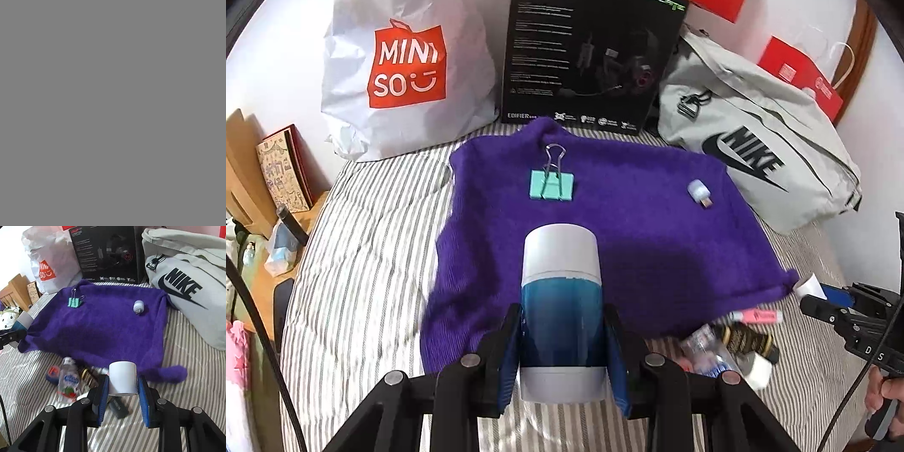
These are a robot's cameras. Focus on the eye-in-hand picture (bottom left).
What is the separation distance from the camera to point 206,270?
0.462 feet

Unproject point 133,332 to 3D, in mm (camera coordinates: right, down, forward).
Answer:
(41, -12, 236)

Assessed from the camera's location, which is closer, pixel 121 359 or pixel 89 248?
pixel 121 359

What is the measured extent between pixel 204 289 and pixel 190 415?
0.201 m

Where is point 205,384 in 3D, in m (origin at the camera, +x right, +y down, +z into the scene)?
(0.160, 0.076, 0.150)

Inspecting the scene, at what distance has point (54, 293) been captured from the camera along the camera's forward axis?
0.446m

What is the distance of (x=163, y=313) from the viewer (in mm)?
215

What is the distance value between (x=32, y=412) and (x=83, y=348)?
18.6 cm

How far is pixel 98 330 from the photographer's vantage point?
25.9 centimetres

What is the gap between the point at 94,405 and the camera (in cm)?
6.8

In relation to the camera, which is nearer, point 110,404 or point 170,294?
point 110,404

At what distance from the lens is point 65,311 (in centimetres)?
32.6

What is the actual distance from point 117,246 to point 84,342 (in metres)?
0.281

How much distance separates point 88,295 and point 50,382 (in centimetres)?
26.1

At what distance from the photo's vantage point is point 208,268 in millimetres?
136

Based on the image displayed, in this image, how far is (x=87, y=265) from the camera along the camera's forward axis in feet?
1.169

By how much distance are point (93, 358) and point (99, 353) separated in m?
0.043

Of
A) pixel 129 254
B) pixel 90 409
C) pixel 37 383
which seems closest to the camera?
pixel 90 409

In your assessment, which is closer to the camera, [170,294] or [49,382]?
[49,382]

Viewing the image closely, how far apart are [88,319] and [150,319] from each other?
14.5cm

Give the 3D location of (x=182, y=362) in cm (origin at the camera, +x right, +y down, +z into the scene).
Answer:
(12.4, 4.1, 18.4)

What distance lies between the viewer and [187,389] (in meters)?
0.155

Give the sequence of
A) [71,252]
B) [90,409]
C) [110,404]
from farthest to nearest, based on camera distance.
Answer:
[71,252] > [110,404] > [90,409]
